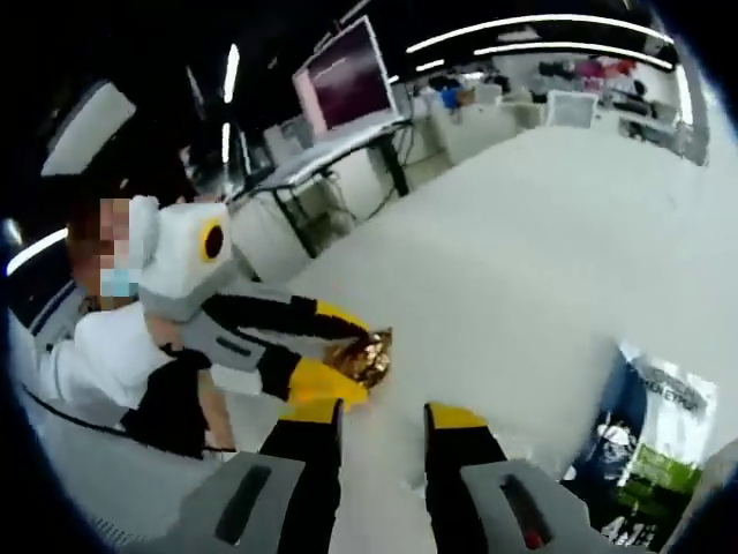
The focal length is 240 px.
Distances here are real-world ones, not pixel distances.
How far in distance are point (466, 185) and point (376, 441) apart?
385mm

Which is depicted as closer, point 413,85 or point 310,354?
point 310,354

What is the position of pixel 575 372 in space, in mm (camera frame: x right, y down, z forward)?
(121, 53, 112)

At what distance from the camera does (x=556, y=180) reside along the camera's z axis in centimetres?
29.1

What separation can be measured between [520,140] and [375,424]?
0.741 m

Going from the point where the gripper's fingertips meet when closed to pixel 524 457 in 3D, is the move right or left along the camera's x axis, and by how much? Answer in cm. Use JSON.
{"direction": "right", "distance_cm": 6.5}

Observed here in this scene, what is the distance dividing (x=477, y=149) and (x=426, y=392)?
2.716 metres

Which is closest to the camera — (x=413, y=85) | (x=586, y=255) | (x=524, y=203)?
(x=586, y=255)

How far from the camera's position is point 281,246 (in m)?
1.599

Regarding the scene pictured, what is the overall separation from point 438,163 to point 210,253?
10.484 feet

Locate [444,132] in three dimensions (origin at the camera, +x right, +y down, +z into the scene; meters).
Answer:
(0.675, -1.746, 2.270)

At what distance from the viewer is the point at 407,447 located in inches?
4.95

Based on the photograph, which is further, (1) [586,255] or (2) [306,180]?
(2) [306,180]

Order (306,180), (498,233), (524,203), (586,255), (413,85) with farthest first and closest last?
1. (413,85)
2. (306,180)
3. (524,203)
4. (498,233)
5. (586,255)

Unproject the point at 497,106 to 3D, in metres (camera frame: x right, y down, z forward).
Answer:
(1.093, -1.752, 1.683)

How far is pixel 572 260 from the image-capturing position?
0.576 feet

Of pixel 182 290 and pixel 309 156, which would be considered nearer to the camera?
pixel 182 290

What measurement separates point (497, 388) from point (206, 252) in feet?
0.670

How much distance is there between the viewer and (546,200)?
0.850ft

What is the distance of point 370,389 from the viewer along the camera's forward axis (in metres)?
0.167

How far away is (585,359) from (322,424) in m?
0.158

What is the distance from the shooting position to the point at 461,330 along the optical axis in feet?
0.573

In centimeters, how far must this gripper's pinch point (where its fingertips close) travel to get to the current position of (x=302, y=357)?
6.4

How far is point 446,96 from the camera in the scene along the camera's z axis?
2.011m

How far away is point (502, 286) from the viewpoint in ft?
0.621

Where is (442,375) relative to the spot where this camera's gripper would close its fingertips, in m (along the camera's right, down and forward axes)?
(0.028, 0.003, 0.027)

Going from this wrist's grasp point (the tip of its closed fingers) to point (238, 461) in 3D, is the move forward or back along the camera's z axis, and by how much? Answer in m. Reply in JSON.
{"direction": "back", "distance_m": 0.079}
